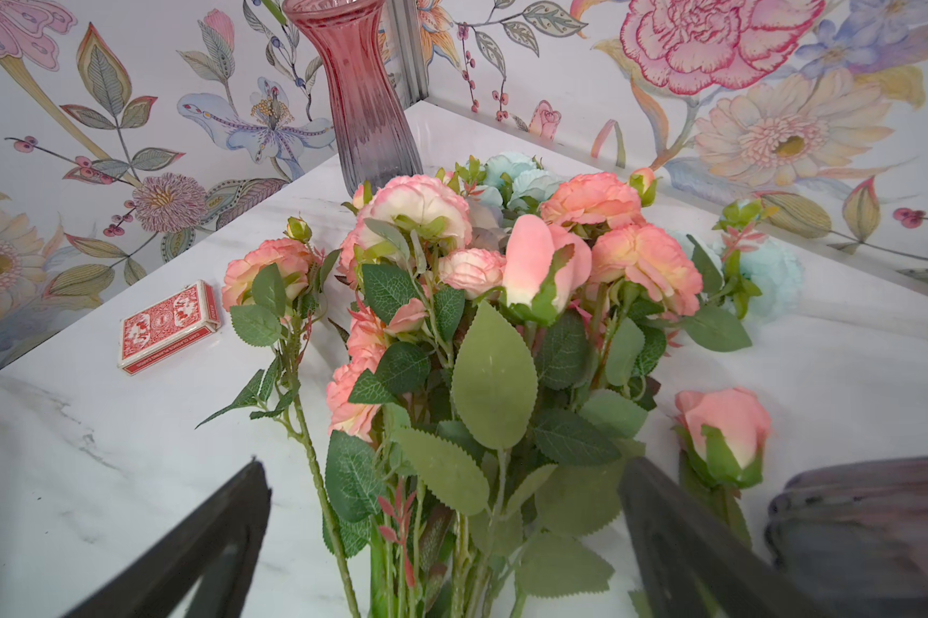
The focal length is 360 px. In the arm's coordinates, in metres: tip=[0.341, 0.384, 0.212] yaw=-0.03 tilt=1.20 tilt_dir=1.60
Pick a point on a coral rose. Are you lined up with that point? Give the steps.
Coral rose: pixel (638, 253)
Spot straight below the gripper: (475, 559)
Gap right in the image ≈ 0.119 m
Gap up in the image ≈ 0.149 m
Image right, in the arm's axes = (cos(yaw), sin(yaw)) = (cos(-0.03), sin(-0.03)) = (1.000, -0.030)
Image up, in the arm's axes = (-sin(yaw), cos(yaw)) = (0.030, 1.000)
Move = gap right × image right + gap up × image up = 0.119 × (1.000, -0.030) + 0.149 × (0.030, 1.000) = (0.123, 0.145) m
New position = tip + move = (0.341, 0.384) + (0.123, 0.145) = (0.464, 0.529) m
Distance to move = √(0.123² + 0.145²) = 0.190 m
Lined up (within 0.02 m)? 0.190 ≥ 0.02, so no
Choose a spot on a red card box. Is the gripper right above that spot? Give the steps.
Red card box: pixel (171, 325)
Spot straight below the gripper: (475, 559)
Gap right in the image ≈ -0.316 m
Gap up in the image ≈ 0.195 m
Image right, in the arm's axes = (cos(yaw), sin(yaw)) = (cos(-0.03), sin(-0.03)) = (1.000, -0.030)
Image up, in the arm's axes = (-sin(yaw), cos(yaw)) = (0.030, 1.000)
Move = gap right × image right + gap up × image up = -0.316 × (1.000, -0.030) + 0.195 × (0.030, 1.000) = (-0.310, 0.204) m
New position = tip + move = (0.341, 0.384) + (-0.310, 0.204) = (0.031, 0.588) m
Distance to move = √((-0.310)² + 0.204²) = 0.371 m
Lined up (within 0.02 m)? 0.371 ≥ 0.02, so no
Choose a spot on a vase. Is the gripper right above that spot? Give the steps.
Vase: pixel (334, 9)
Spot straight below the gripper: (475, 559)
Gap right in the image ≈ -0.093 m
Gap up in the image ≈ 0.342 m
Image right, in the arm's axes = (cos(yaw), sin(yaw)) = (cos(-0.03), sin(-0.03)) = (1.000, -0.030)
Image up, in the arm's axes = (-sin(yaw), cos(yaw)) = (0.030, 1.000)
Move = gap right × image right + gap up × image up = -0.093 × (1.000, -0.030) + 0.342 × (0.030, 1.000) = (-0.083, 0.345) m
New position = tip + move = (0.341, 0.384) + (-0.083, 0.345) = (0.258, 0.729) m
Distance to move = √((-0.083)² + 0.345²) = 0.355 m
Lined up (within 0.02 m)? 0.355 ≥ 0.02, so no
